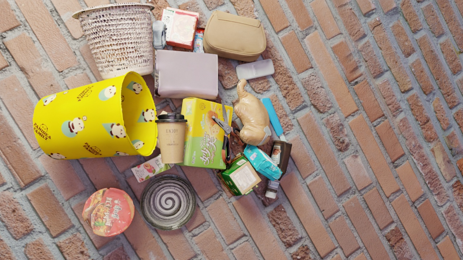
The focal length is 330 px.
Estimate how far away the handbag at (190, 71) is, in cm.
104.8
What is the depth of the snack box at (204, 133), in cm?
104.4
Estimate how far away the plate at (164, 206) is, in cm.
106.3
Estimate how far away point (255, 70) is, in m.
1.139
